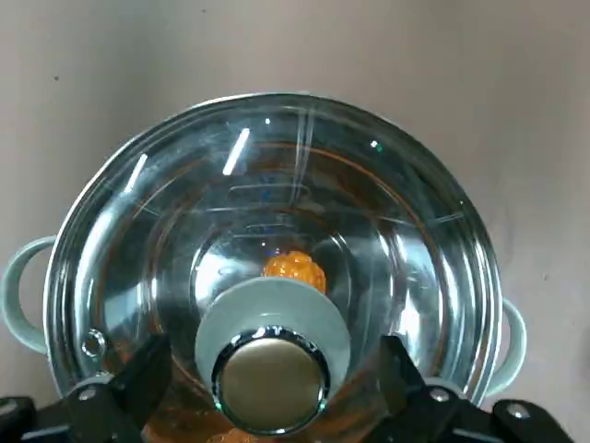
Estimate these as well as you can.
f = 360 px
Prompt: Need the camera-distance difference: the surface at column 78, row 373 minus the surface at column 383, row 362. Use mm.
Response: 62

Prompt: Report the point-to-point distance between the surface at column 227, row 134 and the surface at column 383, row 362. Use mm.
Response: 137

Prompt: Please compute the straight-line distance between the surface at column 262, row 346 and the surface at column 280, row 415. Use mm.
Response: 28

